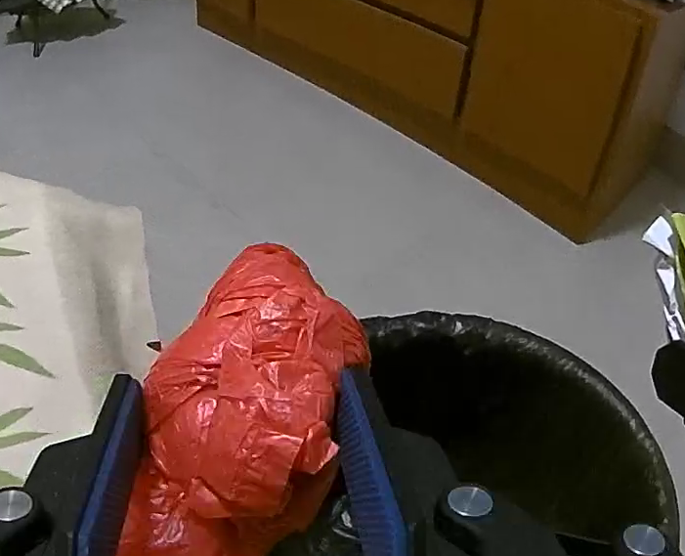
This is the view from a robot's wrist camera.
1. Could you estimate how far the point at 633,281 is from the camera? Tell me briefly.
113.5 centimeters, roughly.
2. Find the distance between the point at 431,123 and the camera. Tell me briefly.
Estimated at 133.0 centimeters.
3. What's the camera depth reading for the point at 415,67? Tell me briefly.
126.8 centimeters from the camera.
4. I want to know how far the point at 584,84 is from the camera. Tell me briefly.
The point at 584,84 sits about 99.4 centimeters away.
